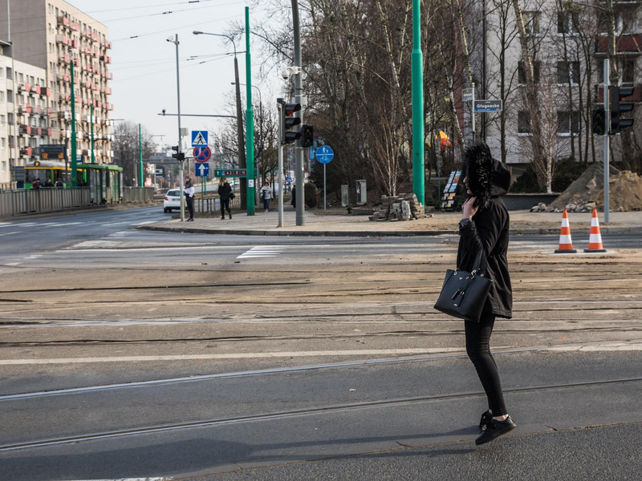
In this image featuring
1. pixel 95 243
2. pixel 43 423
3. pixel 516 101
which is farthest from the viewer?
pixel 516 101

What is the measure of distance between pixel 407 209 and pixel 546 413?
22.7 metres

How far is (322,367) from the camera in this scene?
716cm

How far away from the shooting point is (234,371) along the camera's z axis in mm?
7141

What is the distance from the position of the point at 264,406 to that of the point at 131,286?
7266mm

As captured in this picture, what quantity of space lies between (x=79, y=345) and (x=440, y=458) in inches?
180

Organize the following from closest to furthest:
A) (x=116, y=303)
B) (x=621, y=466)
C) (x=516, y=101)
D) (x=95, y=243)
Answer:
1. (x=621, y=466)
2. (x=116, y=303)
3. (x=95, y=243)
4. (x=516, y=101)

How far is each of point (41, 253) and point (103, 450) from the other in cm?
1558

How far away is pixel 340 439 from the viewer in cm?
523

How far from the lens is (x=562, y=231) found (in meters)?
16.4

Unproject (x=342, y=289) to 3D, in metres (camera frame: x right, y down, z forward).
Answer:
(0.28, 0.63, 11.95)

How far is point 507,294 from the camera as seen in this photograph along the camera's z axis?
5189 mm

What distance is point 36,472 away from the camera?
15.6 ft

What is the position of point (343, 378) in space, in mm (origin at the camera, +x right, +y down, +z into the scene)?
(162, 1012, 6752)

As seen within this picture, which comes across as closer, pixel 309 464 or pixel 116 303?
pixel 309 464

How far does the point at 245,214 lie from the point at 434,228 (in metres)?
19.2

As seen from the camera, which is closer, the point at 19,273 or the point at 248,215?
the point at 19,273

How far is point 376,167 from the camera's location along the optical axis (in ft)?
121

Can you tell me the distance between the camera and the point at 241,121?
149 feet

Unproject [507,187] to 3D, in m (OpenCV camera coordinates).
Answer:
(1.06, -0.30, 5.22)

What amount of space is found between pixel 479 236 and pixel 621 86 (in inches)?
796

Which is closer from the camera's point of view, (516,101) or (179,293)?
(179,293)

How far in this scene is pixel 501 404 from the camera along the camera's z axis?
5097 mm
